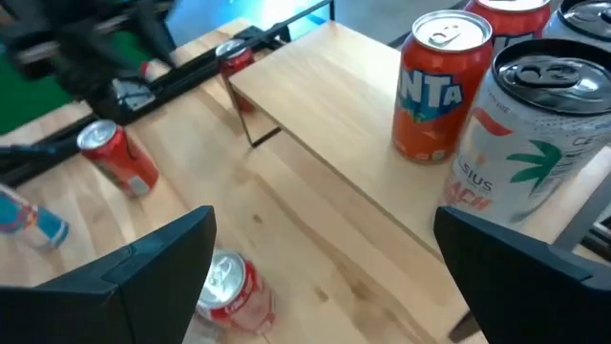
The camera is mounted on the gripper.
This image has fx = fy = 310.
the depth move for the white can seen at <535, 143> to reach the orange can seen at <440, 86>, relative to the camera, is farther
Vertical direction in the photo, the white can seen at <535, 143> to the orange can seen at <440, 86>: up.
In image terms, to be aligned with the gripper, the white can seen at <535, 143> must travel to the left.
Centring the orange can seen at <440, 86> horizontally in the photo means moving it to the left.
